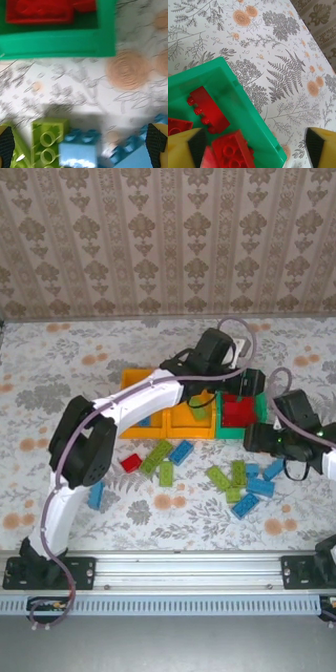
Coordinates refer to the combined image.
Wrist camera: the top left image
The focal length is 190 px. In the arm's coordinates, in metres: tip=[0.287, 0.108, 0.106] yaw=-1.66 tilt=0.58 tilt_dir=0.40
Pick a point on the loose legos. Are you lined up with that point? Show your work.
Loose legos: pixel (48, 149)
Going straight down, the gripper lands at: (108, 104)
Offset right in the image ≈ -0.054 m
Offset up in the image ≈ -0.041 m
Image right, in the arm's axes = (cos(yaw), sin(yaw)) = (cos(-1.66), sin(-1.66)) = (-0.089, -0.996)
Image up, in the arm's axes = (-sin(yaw), cos(yaw)) = (0.996, -0.089)
Move = offset right · image right + offset up · image up = -0.054 · (-0.089, -0.996) + (-0.041) · (0.996, -0.089) = (-0.036, 0.057) m
Target = tip + move = (0.287, 0.108) + (-0.036, 0.057) = (0.251, 0.165) m
Length of the move = √((-0.036)² + 0.057²) = 0.067 m
Lined up (within 0.02 m)? 0.067 ≥ 0.02, so no
